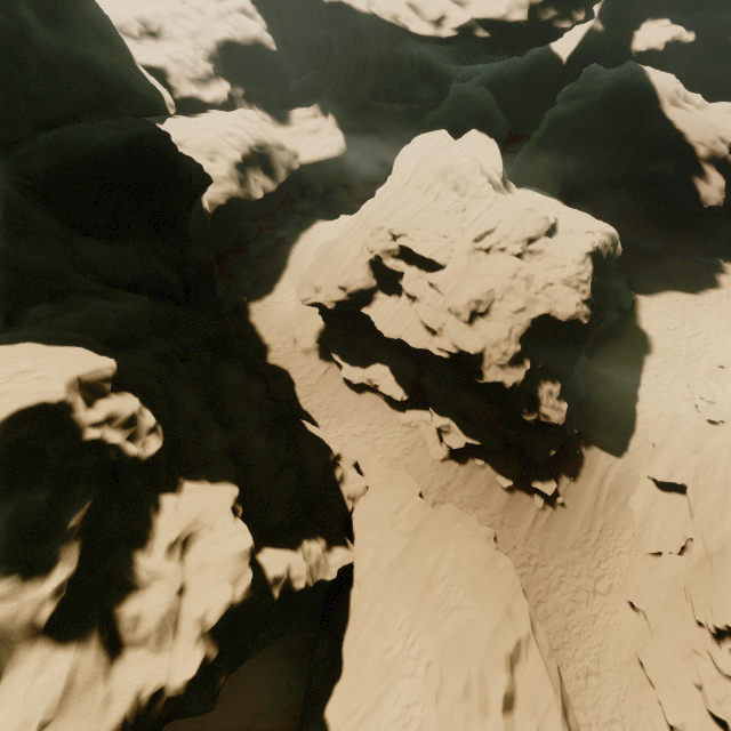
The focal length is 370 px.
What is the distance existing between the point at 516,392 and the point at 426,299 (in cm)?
601

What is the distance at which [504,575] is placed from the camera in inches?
461

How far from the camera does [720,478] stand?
1467 cm

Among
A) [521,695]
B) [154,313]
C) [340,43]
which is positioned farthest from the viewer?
[340,43]

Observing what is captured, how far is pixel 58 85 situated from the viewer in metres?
15.9

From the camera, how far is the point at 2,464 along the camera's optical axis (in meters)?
6.21

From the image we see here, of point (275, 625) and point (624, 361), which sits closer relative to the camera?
point (275, 625)

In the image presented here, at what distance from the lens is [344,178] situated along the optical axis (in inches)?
1362

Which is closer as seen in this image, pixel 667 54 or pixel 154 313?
pixel 154 313

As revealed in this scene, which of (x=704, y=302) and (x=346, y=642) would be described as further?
(x=704, y=302)

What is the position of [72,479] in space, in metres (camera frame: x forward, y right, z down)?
(6.90, -5.53, 2.14)

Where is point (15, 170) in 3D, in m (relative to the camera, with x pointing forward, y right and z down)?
(14.18, -13.58, -7.56)

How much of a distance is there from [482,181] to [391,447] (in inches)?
609

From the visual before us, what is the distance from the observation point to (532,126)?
48312 mm

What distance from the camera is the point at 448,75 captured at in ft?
111

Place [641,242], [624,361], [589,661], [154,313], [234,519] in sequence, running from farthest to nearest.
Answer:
[641,242] > [624,361] > [589,661] > [154,313] > [234,519]

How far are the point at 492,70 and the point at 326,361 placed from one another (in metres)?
52.7

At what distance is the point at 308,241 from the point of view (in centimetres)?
2947

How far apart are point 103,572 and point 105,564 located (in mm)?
131

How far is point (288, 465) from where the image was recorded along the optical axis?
457 inches

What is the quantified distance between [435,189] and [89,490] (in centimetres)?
2064

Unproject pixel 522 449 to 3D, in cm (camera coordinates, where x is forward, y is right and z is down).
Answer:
(1700, 730, 390)

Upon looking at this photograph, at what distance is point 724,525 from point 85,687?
18.8 meters
